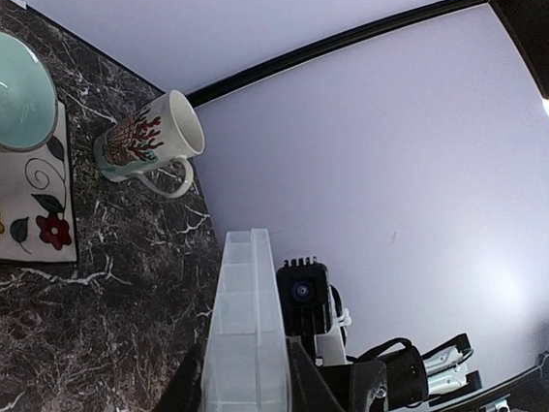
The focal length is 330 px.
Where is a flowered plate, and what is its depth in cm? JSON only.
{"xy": [5, 204], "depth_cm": 26.0}
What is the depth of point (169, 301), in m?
0.487
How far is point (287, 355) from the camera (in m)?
0.082
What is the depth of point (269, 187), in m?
0.820
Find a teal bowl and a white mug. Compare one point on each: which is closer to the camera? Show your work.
Teal bowl: pixel (0, 87), depth ≈ 25.2 cm
White mug: pixel (164, 135), depth ≈ 39.9 cm
Comparison: 25.2 < 39.9
Answer: teal bowl
